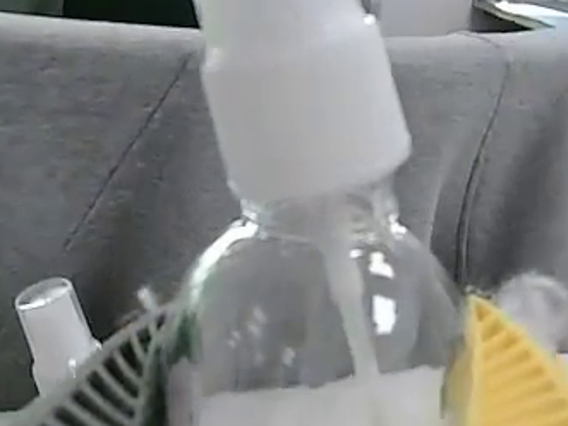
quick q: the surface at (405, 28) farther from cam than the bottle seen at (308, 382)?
Yep
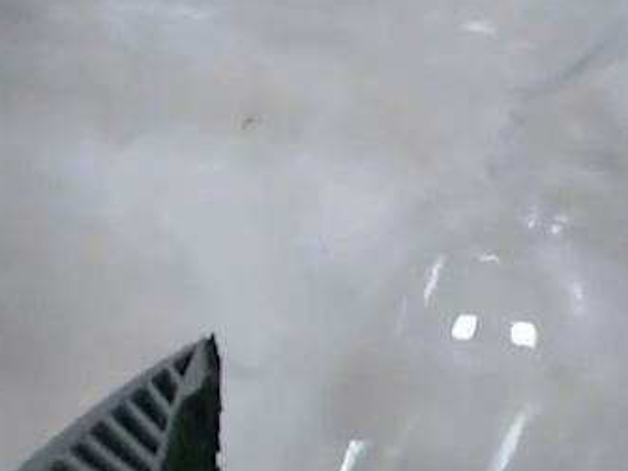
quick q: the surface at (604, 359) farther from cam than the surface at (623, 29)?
Yep
